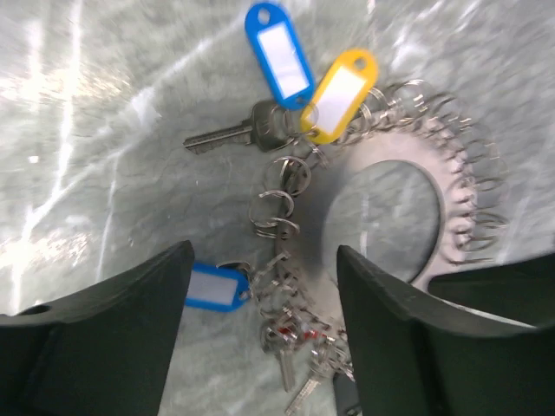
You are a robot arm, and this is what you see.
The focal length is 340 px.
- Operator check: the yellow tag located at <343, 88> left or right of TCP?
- right
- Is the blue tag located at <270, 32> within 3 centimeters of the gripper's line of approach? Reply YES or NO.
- NO
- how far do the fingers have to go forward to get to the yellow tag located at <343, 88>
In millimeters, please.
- 69 millimeters
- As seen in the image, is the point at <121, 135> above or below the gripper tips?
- above
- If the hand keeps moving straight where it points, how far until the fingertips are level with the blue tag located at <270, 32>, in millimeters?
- 76 millimeters
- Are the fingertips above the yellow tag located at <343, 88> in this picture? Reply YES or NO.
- NO
